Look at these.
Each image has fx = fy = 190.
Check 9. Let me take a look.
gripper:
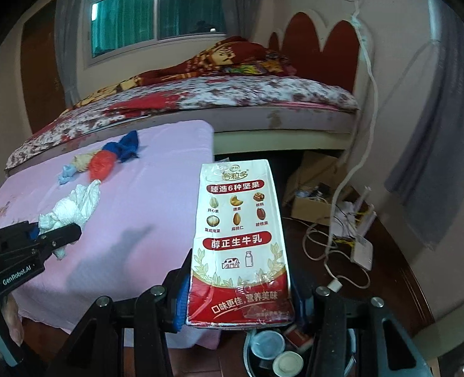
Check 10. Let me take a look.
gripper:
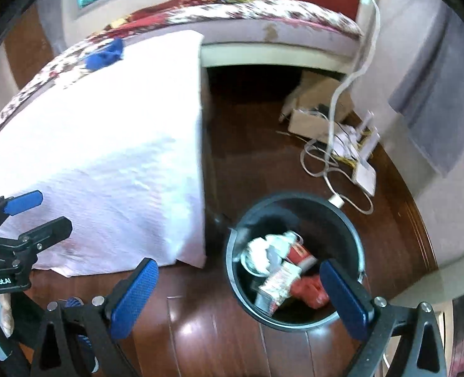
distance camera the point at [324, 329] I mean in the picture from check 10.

38.0 cm.

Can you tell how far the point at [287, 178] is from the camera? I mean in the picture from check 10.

65.8 cm.

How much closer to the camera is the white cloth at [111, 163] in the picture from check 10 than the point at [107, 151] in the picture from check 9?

18.3 cm.

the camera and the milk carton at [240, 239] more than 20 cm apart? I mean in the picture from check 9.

No.

